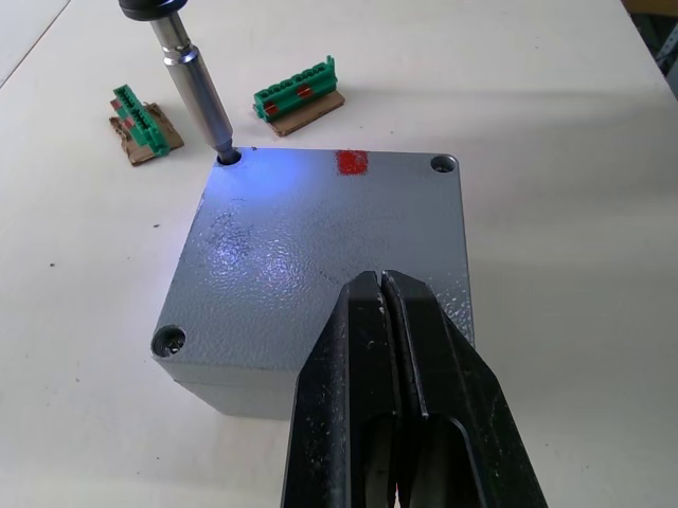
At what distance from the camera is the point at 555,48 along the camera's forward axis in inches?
10.12

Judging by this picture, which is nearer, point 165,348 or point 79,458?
point 165,348

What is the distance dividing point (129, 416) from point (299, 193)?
10.0cm

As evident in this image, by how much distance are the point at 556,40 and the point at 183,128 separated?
235mm

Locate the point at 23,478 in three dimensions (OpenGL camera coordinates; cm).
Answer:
(-10.5, -7.5, -13.6)

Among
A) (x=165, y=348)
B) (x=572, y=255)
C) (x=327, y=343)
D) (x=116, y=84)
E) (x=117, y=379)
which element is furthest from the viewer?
(x=116, y=84)

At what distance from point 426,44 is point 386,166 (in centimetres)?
17.0

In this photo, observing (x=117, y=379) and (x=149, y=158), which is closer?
(x=117, y=379)

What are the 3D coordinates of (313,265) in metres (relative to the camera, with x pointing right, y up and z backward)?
(-0.007, -0.003, -0.113)

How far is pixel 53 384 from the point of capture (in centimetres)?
15.2

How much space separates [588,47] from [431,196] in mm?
214

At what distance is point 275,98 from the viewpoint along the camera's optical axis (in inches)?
8.44

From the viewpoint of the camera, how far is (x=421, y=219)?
0.392 feet

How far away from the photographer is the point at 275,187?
128mm

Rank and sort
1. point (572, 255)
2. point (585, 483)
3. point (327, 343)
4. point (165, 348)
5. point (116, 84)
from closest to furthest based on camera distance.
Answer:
point (327, 343) < point (165, 348) < point (585, 483) < point (572, 255) < point (116, 84)

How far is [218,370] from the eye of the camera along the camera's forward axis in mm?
101

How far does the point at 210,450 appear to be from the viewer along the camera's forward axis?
0.14m

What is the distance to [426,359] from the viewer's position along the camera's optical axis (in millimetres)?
65

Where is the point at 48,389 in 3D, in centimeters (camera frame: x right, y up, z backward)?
(-10.8, -5.1, -15.1)

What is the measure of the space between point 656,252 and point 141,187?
23.7 centimetres

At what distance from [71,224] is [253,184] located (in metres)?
0.12

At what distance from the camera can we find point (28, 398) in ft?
0.49

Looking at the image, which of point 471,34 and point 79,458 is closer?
point 79,458
